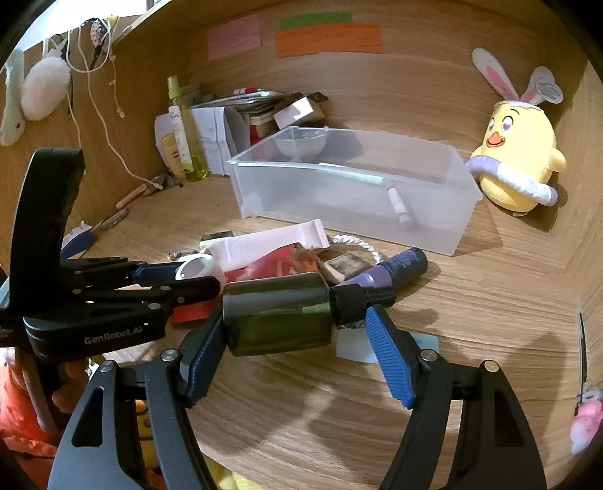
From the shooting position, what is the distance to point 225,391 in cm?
13.2

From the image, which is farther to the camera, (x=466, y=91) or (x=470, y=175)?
(x=466, y=91)

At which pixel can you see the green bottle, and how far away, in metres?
(277,314), 0.103 metres

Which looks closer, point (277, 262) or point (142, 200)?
point (277, 262)

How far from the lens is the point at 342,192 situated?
21.2 cm

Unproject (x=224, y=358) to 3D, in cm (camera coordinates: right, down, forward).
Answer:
(-5.3, 7.9, 15.2)

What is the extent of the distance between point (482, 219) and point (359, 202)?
19.5 centimetres

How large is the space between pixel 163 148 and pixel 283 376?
0.457m

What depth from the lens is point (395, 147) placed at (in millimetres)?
292

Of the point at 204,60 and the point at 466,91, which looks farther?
the point at 204,60

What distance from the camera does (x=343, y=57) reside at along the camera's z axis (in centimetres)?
31.2

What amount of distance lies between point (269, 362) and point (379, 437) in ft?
0.297

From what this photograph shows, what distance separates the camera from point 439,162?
274mm

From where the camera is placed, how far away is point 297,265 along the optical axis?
171 millimetres

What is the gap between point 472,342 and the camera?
0.432ft

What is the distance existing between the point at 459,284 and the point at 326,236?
0.450 feet

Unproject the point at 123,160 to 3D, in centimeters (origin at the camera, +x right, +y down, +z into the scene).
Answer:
(-36.7, -19.1, 36.3)

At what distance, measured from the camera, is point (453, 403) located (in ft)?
0.336
